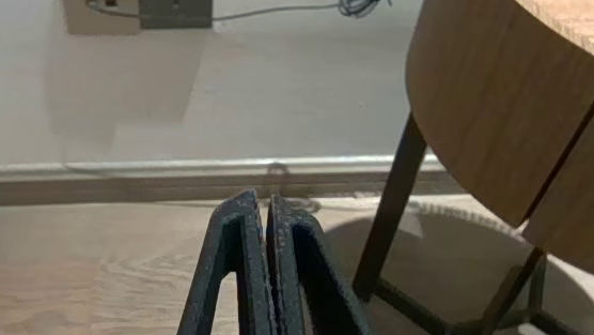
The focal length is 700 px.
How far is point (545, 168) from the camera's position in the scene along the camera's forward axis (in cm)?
48.9

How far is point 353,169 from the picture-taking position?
1.10m

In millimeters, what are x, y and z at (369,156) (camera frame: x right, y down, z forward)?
(106, -14, 1097)

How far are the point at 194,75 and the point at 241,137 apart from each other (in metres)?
0.14

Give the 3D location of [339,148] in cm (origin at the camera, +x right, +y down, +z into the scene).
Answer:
(5.9, -2.7, 106.9)

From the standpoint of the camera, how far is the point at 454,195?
1171 mm

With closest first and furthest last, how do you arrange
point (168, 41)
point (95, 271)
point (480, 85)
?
point (480, 85), point (168, 41), point (95, 271)

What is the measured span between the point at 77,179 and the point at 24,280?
0.573 ft

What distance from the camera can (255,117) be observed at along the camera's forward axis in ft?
3.27

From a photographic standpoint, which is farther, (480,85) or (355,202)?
(355,202)

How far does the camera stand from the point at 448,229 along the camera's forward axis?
1.11 meters

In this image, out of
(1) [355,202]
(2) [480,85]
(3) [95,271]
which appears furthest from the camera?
(1) [355,202]

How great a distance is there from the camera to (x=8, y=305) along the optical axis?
93.0 centimetres

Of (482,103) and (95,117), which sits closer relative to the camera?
(482,103)

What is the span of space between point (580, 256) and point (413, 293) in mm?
524

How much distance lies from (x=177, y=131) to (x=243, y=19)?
0.21 meters

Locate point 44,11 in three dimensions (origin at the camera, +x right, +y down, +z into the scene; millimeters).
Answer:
(-299, -184, 808)

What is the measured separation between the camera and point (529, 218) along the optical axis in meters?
0.52

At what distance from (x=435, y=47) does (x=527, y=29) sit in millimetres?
99

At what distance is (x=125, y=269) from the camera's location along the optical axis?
997mm

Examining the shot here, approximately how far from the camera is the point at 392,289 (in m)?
0.98

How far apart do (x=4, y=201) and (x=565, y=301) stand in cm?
85.5

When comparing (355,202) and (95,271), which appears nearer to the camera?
(95,271)
